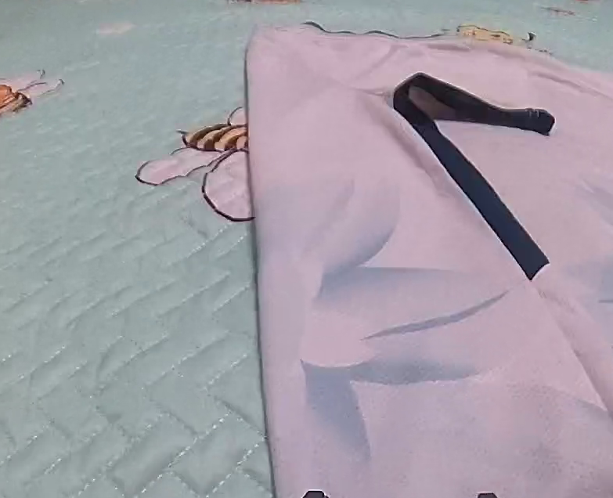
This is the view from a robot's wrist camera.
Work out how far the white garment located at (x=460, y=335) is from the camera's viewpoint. It's about 210 millimeters away.
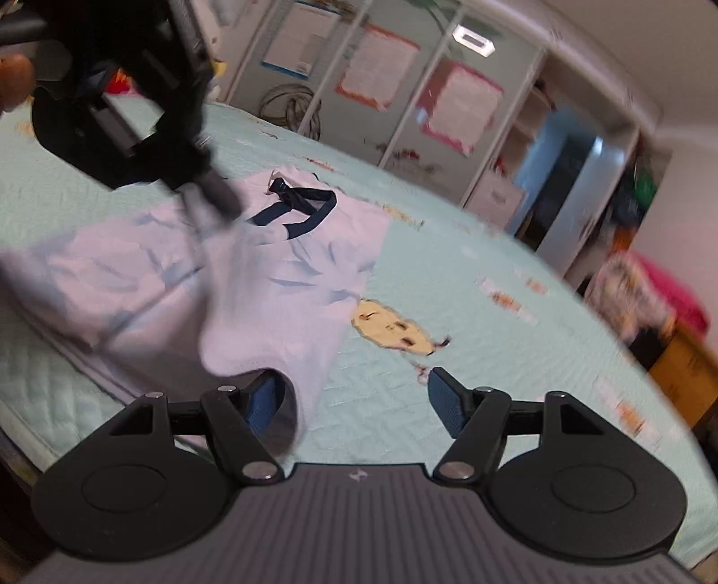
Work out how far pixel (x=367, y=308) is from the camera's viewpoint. It's about 305 millimeters away.
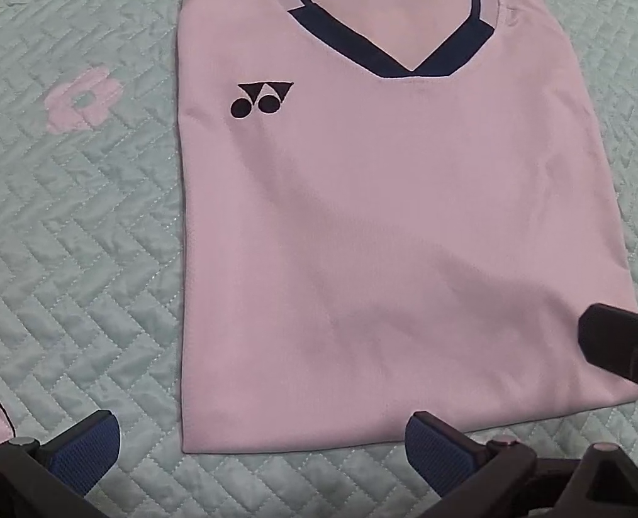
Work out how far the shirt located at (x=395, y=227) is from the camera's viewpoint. It's about 254 millimeters away.
